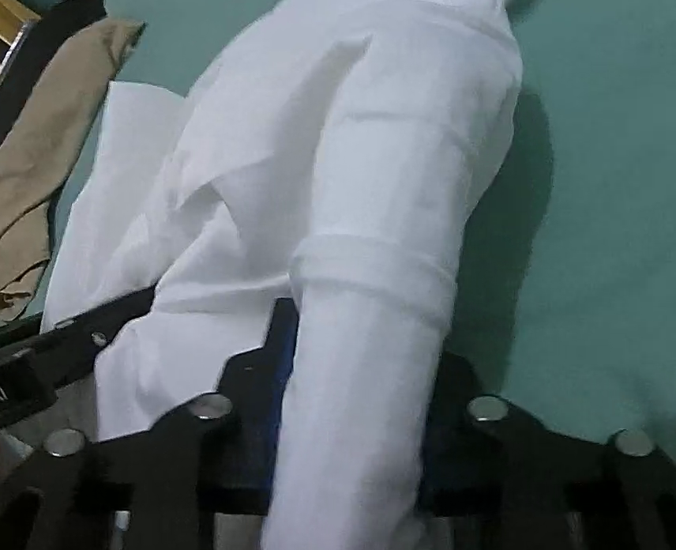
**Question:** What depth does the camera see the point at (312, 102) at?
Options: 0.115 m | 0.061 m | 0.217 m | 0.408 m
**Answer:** 0.115 m

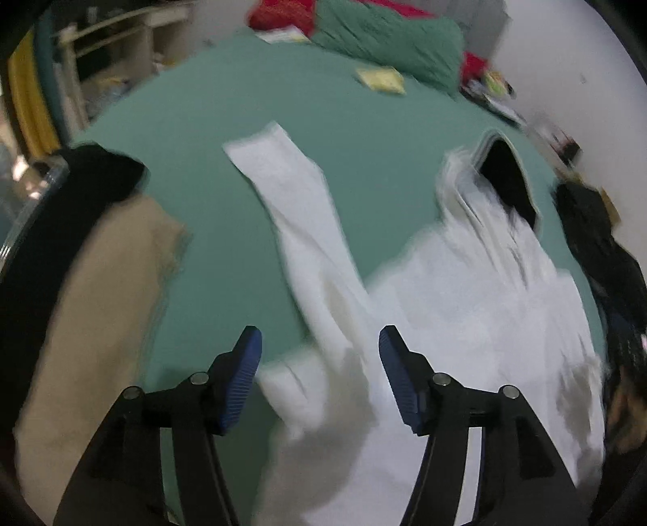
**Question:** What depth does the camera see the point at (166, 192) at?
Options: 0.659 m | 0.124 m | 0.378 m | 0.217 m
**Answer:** 0.217 m

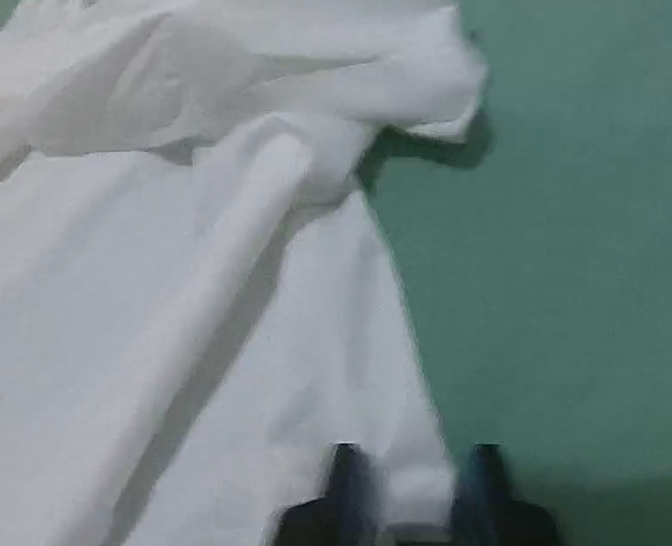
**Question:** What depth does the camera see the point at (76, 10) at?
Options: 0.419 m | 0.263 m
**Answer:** 0.263 m

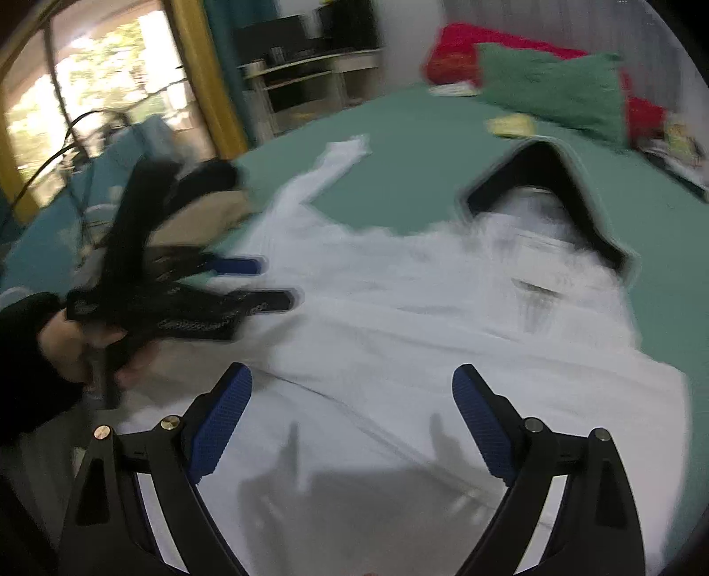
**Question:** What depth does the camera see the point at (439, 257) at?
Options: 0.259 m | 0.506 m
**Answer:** 0.259 m

